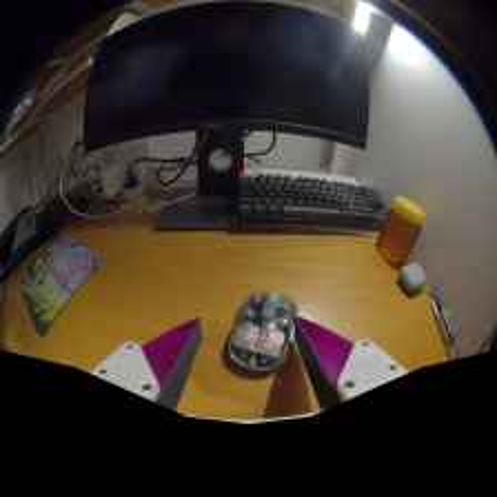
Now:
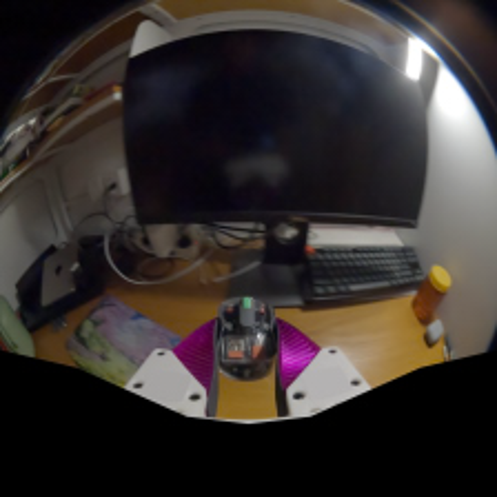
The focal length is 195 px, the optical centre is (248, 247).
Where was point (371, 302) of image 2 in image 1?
[318, 234]
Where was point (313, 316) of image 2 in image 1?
[241, 239]
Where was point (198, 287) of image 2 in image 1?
[132, 217]
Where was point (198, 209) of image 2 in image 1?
[127, 128]
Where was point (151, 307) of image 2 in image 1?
[89, 236]
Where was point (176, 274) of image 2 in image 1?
[118, 210]
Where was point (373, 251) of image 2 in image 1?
[320, 183]
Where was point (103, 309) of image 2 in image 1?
[53, 245]
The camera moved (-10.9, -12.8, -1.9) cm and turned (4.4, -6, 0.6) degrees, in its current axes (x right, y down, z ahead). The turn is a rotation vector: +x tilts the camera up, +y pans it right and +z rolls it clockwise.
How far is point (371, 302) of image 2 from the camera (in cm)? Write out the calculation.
In image 1: (318, 234)
Lens distortion: too large to triangulate
Estimated depth ≈ 37.1 cm
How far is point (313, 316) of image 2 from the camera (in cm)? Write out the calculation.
In image 1: (241, 239)
Lens distortion: too large to triangulate
Estimated depth ≈ 36.1 cm
